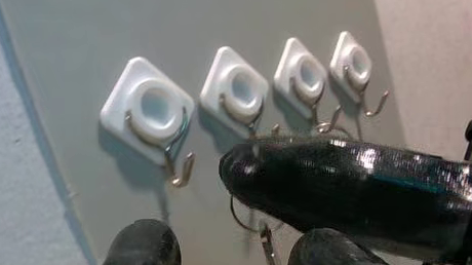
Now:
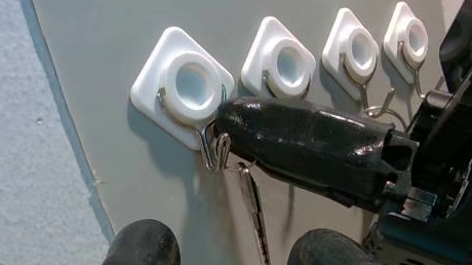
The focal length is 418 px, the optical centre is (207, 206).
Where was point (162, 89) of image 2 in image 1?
[129, 112]
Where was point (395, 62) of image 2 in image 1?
[341, 84]
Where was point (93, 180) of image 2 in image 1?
[68, 193]
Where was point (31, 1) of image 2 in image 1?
[9, 37]
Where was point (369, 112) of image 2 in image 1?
[320, 128]
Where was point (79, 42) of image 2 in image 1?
[52, 72]
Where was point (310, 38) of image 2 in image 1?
[260, 64]
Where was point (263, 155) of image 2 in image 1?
moved
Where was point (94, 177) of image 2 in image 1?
[69, 190]
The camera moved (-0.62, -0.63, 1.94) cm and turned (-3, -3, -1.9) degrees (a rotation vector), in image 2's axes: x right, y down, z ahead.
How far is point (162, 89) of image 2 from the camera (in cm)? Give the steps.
In image 1: (129, 112)
Lens distortion: small
Corrected for the turn = (129, 112) rotated by (3, 3, 1.9) degrees = (154, 87)
Shift in x = 154 − 162 = -8 px, too small to triangulate
Depth ≈ 16.2 cm
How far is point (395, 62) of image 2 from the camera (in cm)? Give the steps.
In image 1: (341, 84)
Lens distortion: small
Corrected for the turn = (341, 84) rotated by (3, 3, 1.9) degrees = (373, 62)
Shift in x = 373 − 395 = -22 px
Pixels from centre = 373 − 207 = 166 px
Depth = (focal length × move right − pixels from centre × move ahead) / shift = (418 × (-0.62) − 166 × 1.94) / (-22) = (-259.16 − 322.04) / (-22) = -581.2 / (-22) = 26.4 cm
